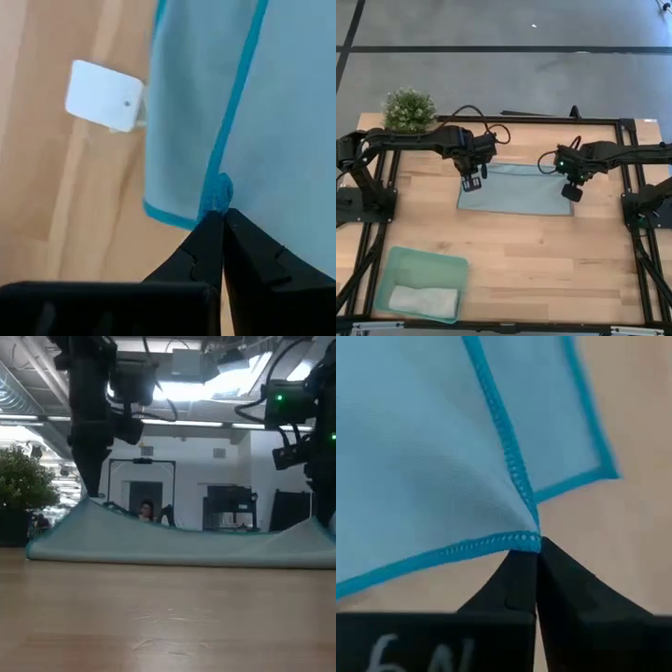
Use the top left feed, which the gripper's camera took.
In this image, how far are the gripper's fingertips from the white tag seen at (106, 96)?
Around 12.9 centimeters, I'd say.
